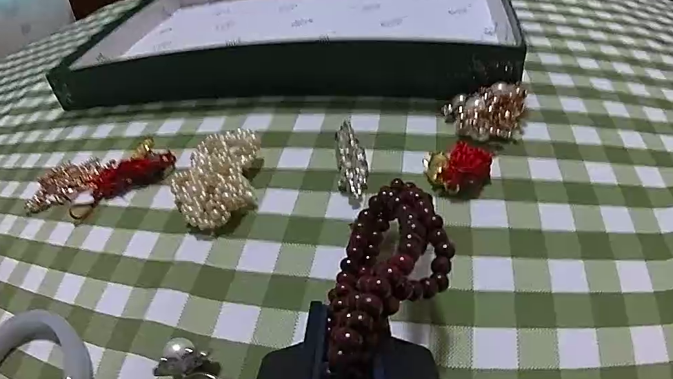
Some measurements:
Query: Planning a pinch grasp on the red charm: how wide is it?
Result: 0.028 meters
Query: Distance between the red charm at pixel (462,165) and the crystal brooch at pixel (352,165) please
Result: 0.047 meters
